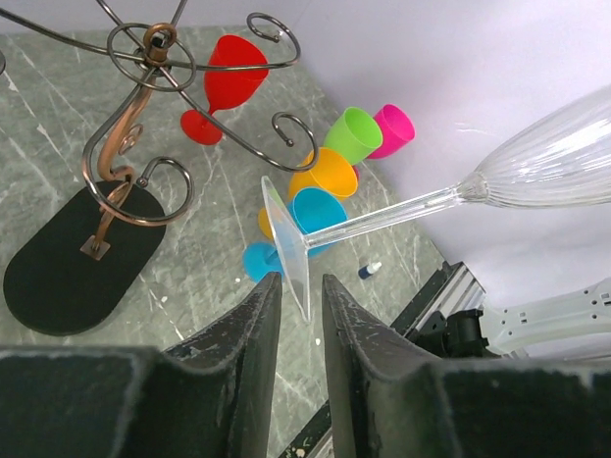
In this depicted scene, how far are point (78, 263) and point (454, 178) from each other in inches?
28.94

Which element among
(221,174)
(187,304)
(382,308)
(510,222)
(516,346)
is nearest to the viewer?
(187,304)

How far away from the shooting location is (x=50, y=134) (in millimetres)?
516

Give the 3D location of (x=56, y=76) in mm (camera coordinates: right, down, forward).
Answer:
(-367, -226, 559)

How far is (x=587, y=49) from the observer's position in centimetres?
62.4

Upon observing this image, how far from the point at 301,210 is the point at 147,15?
468 mm

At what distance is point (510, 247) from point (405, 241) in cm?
23.1

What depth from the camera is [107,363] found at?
0.114ft

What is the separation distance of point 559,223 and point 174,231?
72.3 cm

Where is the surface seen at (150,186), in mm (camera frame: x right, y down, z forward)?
(-229, -62, 564)

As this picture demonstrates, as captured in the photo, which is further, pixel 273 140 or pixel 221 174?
pixel 273 140

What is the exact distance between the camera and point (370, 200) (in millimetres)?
836

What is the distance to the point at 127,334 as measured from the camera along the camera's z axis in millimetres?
461

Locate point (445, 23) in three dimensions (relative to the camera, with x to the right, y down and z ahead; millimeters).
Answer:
(272, -400, 741)

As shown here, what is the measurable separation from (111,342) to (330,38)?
0.798 m

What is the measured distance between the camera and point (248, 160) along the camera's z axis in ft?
2.277

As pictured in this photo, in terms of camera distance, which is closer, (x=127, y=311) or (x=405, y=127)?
(x=127, y=311)

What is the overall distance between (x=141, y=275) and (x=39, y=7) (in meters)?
0.420

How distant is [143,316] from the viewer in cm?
48.0

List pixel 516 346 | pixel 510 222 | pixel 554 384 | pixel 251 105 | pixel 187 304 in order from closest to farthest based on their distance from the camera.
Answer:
pixel 554 384 → pixel 187 304 → pixel 516 346 → pixel 251 105 → pixel 510 222

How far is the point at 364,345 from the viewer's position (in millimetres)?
79

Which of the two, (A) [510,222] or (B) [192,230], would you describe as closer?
(B) [192,230]

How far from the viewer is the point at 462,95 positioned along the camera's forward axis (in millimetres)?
772
